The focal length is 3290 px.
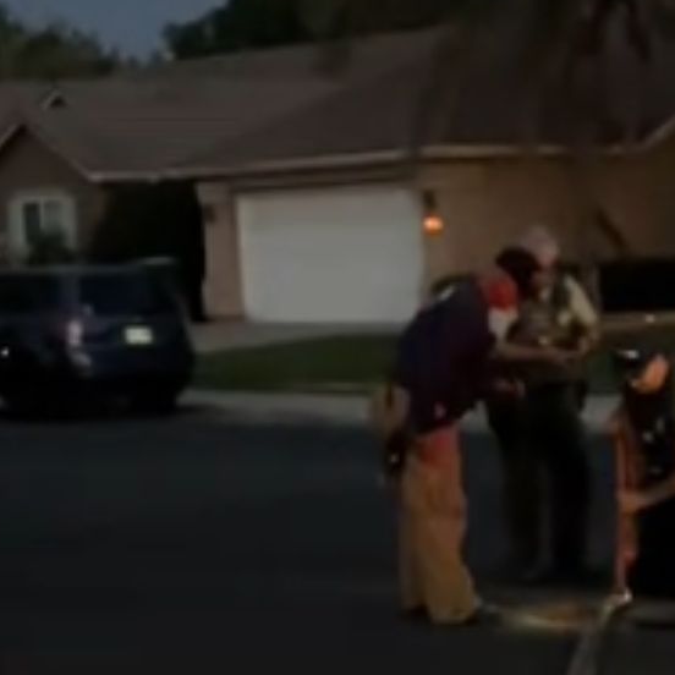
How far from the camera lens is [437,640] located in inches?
558

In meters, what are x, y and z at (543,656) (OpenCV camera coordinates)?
(0.84, 1.31, 13.48)

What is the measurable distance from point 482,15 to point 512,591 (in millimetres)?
24097

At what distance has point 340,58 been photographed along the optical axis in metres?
41.4

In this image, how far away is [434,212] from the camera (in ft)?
152

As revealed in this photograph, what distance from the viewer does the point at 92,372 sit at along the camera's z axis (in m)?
32.4

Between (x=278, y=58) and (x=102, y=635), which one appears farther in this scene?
(x=278, y=58)

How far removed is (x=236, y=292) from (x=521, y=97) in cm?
1094

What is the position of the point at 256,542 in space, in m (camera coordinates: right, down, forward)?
(-0.47, 1.18, 18.99)

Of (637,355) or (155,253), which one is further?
(155,253)

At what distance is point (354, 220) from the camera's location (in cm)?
4813

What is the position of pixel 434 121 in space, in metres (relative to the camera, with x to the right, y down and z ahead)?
(1.28, -2.84, 43.34)

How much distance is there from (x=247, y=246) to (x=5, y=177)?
681cm

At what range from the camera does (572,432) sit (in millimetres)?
15929

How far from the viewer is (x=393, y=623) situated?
14.8 meters

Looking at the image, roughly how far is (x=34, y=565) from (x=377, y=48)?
3443 cm

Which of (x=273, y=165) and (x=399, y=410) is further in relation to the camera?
(x=273, y=165)

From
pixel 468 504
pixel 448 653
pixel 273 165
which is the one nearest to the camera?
pixel 448 653

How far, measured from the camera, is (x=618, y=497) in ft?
49.9

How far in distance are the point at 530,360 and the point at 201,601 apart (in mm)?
1998

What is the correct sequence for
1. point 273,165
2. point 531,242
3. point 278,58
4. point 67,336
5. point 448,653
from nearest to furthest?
point 448,653
point 531,242
point 67,336
point 273,165
point 278,58

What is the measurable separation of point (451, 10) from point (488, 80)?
91.0 inches

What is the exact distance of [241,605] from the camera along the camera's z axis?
15821mm
